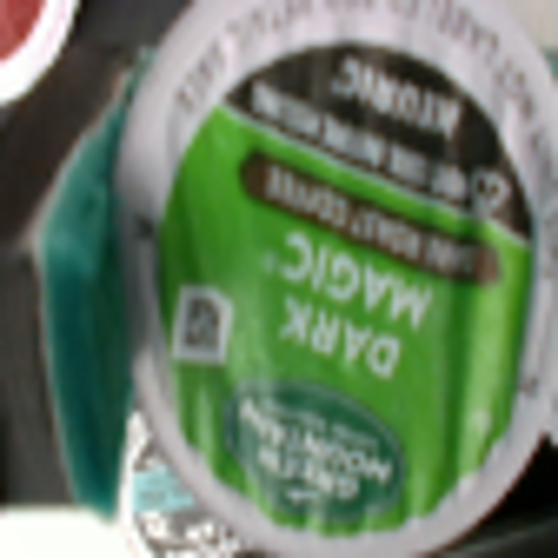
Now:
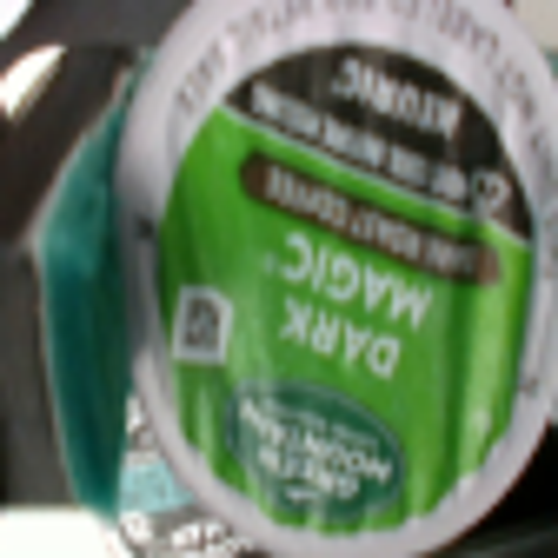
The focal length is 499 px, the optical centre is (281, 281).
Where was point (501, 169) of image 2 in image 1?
moved
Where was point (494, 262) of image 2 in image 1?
moved
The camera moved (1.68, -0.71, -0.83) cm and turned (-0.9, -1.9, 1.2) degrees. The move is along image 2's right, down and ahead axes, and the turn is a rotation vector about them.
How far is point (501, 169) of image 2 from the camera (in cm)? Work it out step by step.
In image 1: it moved, so can't triangulate
Depth by eye ~ 9.9 cm
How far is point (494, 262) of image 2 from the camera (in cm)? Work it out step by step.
In image 1: it moved, so can't triangulate
Depth by eye ~ 10.3 cm
